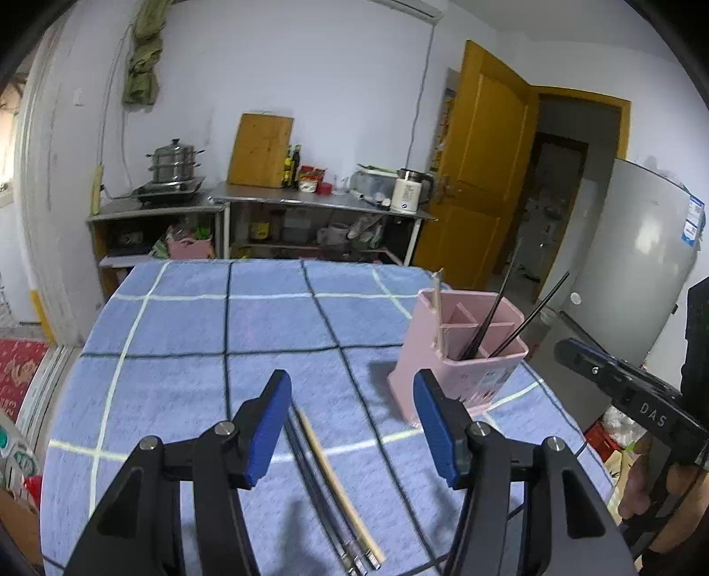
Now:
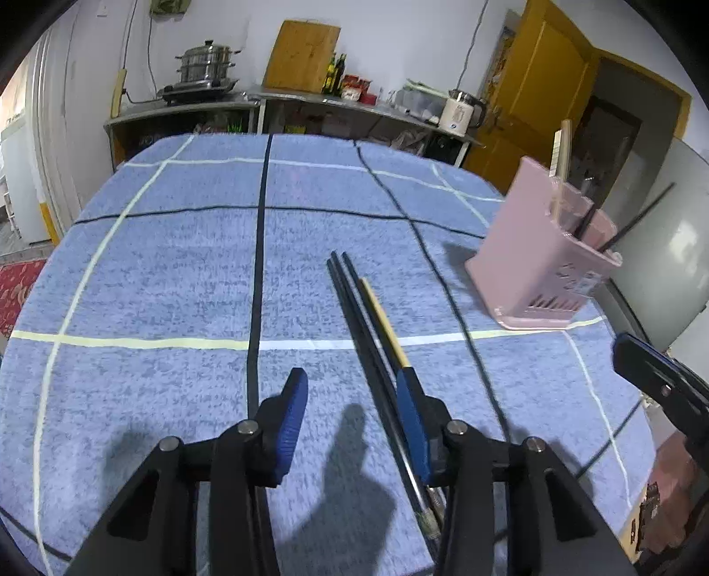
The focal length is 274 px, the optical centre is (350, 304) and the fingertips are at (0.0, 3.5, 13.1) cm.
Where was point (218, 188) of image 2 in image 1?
[191, 332]
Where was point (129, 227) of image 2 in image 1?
[130, 368]
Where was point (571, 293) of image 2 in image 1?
[476, 389]
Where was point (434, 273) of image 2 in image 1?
[357, 394]
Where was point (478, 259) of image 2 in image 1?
[395, 374]
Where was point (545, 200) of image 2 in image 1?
[431, 335]
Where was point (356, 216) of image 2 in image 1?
[297, 353]
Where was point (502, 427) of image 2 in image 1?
[405, 503]
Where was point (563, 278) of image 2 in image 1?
[461, 384]
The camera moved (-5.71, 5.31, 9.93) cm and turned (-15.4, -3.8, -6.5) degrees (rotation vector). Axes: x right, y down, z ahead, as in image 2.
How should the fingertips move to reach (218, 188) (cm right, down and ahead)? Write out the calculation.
Match in image 1: (191, 332)
Lens distortion: too large to triangulate
Estimated depth ~ 27.2 cm
Right of the camera ~ -15.5 cm
Down from the camera ~ -13.6 cm
From the fingertips = (right, down, depth) - fingertips = (-15.5, -13.6, 27.2) - (0.0, 3.5, 13.1) = (-15.5, -17.1, 14.1) cm
Between the fingers? no
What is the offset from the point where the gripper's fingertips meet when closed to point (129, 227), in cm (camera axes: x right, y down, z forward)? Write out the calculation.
Match in image 1: (130, 368)
Lens distortion: too large to triangulate
Estimated depth ~ 19.7 cm
Right of the camera ~ -22.0 cm
Down from the camera ~ -7.7 cm
From the fingertips = (right, down, depth) - fingertips = (-22.0, -7.7, 19.7) - (0.0, 3.5, 13.1) = (-22.0, -11.2, 6.6) cm
Between the fingers? no
